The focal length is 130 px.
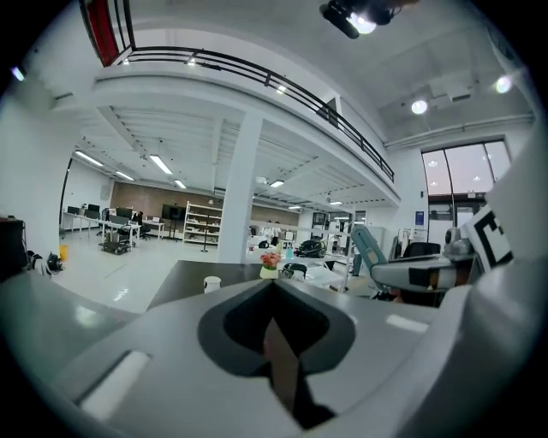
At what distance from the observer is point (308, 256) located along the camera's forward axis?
1730mm

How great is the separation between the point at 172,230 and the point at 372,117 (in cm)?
841.7

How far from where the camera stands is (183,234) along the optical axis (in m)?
4.747

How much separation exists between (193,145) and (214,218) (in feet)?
11.149

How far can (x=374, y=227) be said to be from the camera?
12.984ft

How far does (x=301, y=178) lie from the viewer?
3.461 m

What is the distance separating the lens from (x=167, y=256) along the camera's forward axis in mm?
3066

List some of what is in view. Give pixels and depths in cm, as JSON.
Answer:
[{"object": "cup", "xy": [211, 283], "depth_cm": 48.0}, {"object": "knife", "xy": [367, 248], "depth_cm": 16.1}]

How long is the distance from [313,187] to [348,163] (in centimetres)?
219.5

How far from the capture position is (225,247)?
1121 mm

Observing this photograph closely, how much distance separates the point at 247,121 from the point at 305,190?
3676 mm

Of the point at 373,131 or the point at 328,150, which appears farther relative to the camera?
the point at 373,131

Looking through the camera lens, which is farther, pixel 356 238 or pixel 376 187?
pixel 376 187

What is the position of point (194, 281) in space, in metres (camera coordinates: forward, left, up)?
(0.609, 0.424, -0.347)

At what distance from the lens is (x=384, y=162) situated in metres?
3.204

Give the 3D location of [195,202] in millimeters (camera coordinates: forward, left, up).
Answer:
(5026, 3247, 713)

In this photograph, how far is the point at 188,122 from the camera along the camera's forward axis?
153.9cm

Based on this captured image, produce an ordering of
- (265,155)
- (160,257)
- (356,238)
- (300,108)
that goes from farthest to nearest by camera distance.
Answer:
(160,257) → (265,155) → (300,108) → (356,238)
